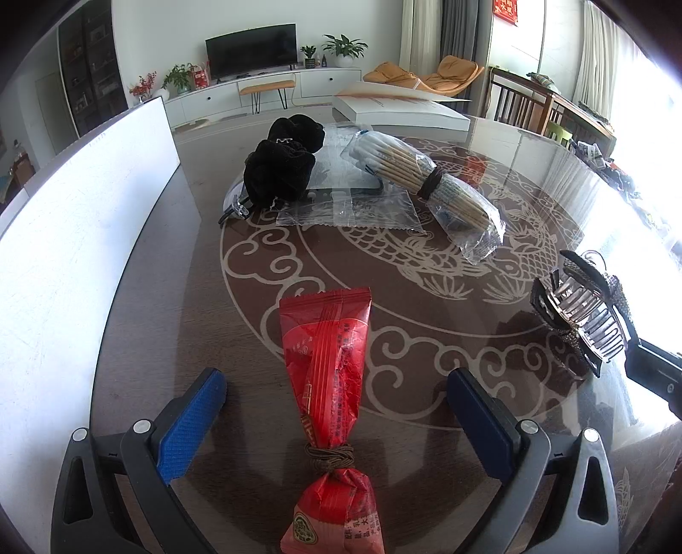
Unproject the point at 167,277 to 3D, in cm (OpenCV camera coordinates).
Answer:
(-11.5, -1.3, 15.5)

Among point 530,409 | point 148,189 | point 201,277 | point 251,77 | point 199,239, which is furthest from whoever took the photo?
point 251,77

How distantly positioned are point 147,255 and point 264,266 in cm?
10.7

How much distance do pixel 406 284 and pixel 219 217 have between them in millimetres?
150

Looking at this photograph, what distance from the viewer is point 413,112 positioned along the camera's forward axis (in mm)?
313

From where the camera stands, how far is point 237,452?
0.314ft

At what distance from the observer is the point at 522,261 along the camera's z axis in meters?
0.162

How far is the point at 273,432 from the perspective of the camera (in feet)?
0.335

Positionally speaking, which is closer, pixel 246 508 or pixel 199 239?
pixel 246 508

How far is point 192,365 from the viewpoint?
11.9cm

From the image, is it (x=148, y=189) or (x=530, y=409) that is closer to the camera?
(x=530, y=409)

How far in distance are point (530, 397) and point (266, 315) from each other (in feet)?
0.499

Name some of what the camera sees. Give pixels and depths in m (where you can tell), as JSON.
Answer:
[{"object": "dark round table", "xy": [171, 264], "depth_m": 0.161}, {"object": "flat white box", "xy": [397, 111], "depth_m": 0.309}, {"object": "red snack packet", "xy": [328, 362], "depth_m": 0.092}, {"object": "white board", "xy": [77, 222]}]

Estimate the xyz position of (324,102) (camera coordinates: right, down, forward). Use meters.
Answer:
(-0.101, -1.948, 2.121)

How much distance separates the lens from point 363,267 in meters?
0.156

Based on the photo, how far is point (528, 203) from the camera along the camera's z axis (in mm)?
215

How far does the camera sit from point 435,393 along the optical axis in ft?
0.366

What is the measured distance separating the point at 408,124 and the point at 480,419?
1.308 ft
